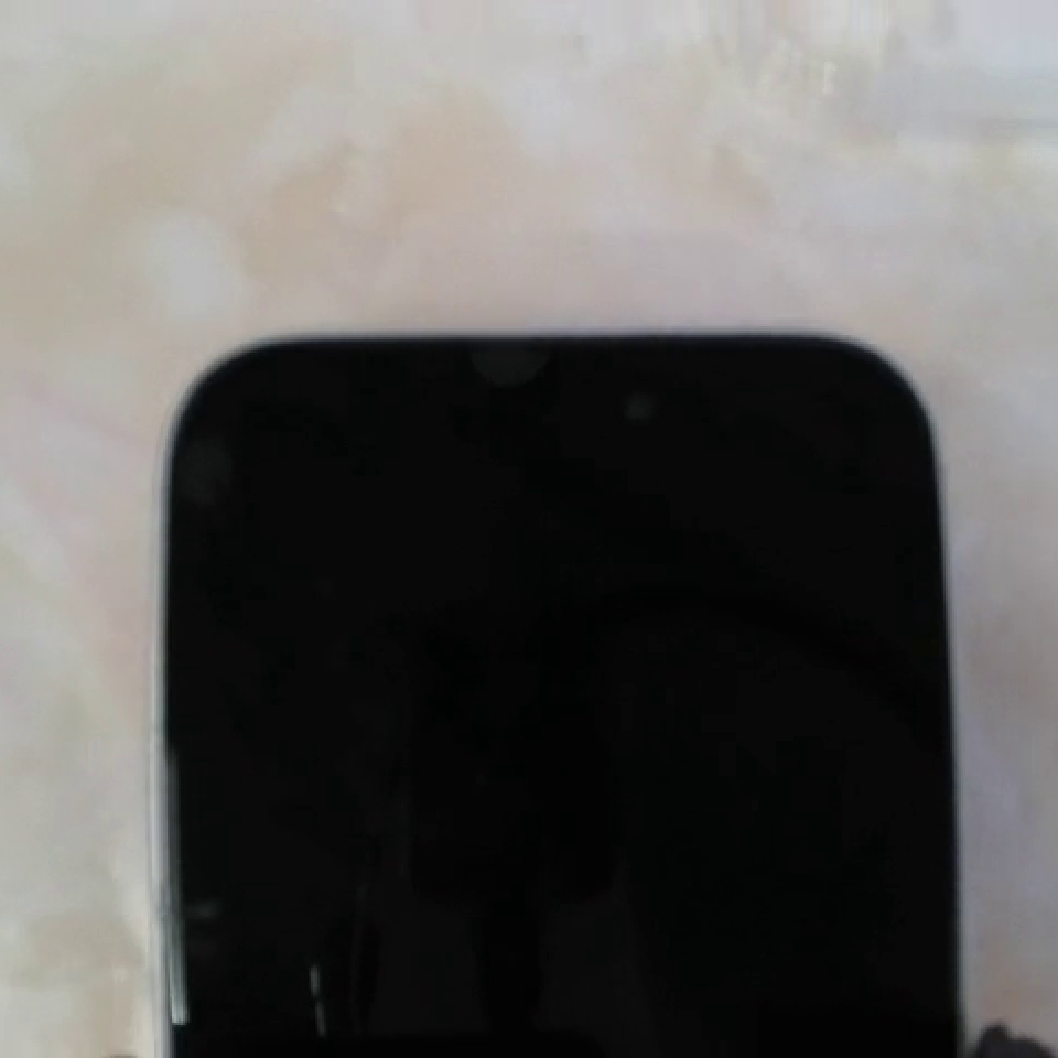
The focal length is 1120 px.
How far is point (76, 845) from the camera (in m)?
0.118
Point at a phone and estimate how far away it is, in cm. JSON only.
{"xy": [556, 717], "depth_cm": 9.0}
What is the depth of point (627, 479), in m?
0.093
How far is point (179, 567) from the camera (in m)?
0.091
